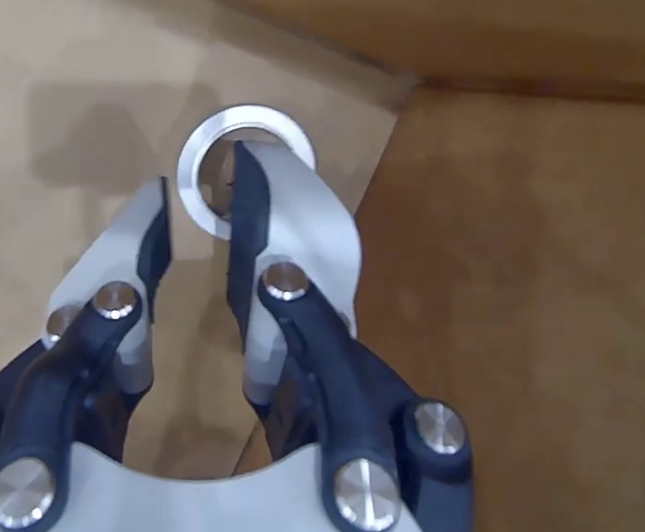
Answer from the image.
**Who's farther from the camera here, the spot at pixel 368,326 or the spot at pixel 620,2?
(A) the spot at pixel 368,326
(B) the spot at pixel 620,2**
A

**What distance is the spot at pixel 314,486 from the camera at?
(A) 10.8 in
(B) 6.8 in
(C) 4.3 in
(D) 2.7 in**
D

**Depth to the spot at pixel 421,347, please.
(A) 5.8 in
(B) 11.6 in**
A

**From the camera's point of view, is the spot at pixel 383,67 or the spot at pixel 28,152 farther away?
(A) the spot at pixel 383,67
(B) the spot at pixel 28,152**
A

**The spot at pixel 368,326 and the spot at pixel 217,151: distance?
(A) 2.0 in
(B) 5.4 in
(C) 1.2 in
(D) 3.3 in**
D

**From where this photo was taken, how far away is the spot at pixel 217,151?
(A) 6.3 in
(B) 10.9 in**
A

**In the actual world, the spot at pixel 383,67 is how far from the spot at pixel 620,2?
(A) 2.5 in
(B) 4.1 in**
B

